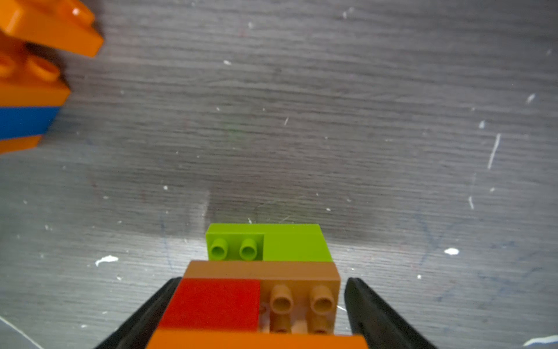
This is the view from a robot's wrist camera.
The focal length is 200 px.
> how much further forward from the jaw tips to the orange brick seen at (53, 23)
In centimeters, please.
~1.5 centimeters
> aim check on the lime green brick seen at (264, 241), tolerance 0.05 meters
Yes
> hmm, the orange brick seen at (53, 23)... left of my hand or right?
Left
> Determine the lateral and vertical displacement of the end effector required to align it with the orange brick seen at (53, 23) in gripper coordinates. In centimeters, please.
7.2 centimeters to the left / 10.1 centimeters up
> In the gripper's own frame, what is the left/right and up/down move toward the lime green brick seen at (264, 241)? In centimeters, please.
0.4 centimeters to the left / 2.2 centimeters up
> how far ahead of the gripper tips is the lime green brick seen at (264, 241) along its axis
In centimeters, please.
~0.6 centimeters
